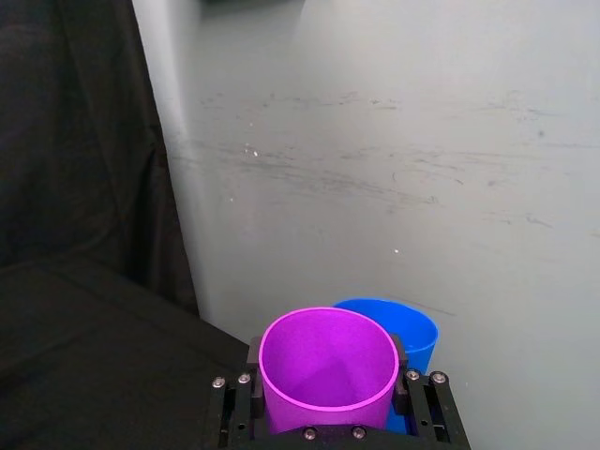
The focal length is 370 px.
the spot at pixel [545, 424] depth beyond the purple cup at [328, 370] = 404 mm
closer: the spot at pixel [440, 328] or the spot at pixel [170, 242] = the spot at pixel [440, 328]
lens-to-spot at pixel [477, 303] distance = 579 mm
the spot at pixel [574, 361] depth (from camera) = 520 mm
